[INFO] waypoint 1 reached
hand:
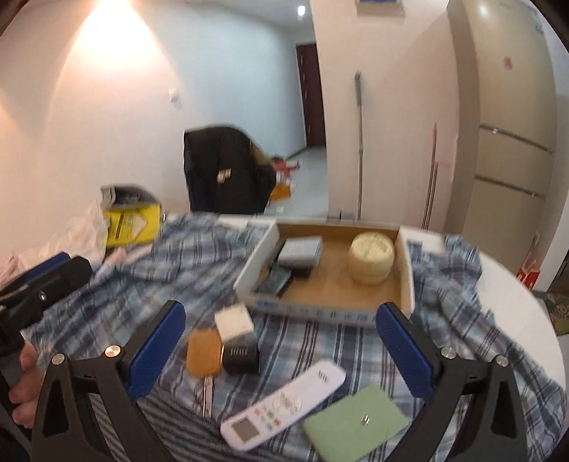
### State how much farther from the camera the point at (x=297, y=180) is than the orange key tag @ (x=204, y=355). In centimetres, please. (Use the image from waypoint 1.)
267.8

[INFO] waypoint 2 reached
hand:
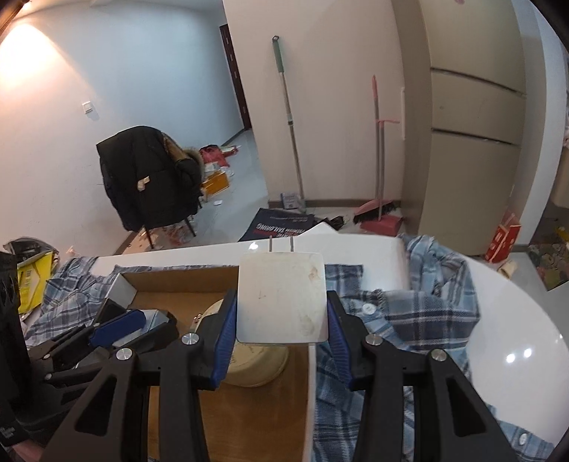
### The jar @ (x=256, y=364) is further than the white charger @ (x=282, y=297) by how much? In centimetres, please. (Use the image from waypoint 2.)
2.9

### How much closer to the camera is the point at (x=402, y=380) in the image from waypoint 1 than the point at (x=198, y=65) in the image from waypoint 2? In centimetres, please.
230.5

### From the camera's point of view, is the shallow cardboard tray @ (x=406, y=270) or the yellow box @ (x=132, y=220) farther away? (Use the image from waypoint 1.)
yellow box

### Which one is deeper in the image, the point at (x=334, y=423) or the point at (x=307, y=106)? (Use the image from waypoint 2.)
point at (x=307, y=106)

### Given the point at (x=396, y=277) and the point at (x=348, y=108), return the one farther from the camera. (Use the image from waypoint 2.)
point at (x=348, y=108)

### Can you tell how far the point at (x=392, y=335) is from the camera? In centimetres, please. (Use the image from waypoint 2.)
16.6

